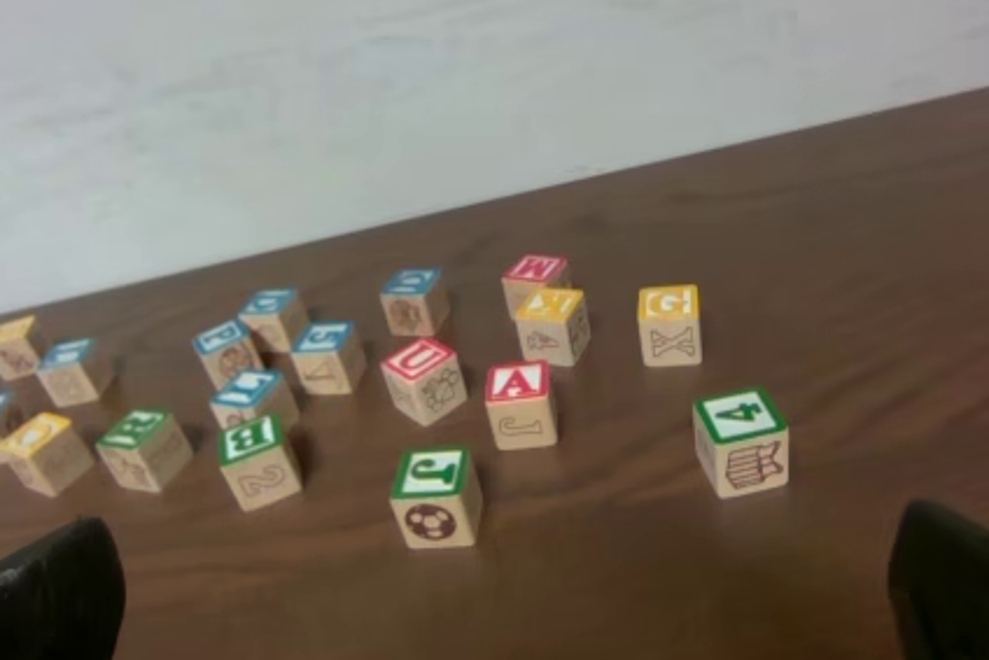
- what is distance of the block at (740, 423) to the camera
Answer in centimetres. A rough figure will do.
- 30 cm, roughly.
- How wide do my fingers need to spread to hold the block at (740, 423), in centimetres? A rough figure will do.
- It's about 4 cm across.
